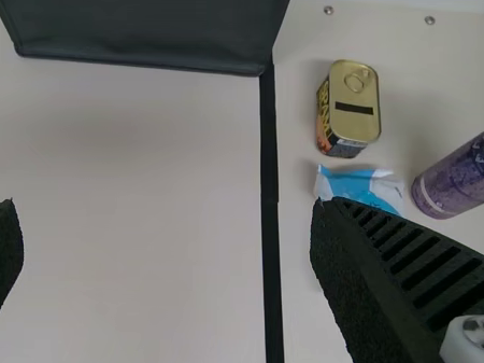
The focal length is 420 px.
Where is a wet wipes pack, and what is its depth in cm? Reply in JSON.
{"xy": [379, 189], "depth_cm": 47.0}
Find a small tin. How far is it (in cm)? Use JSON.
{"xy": [347, 127], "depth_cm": 44.3}
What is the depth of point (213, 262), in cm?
42.5
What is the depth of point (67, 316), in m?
0.394
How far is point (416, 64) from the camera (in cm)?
54.1
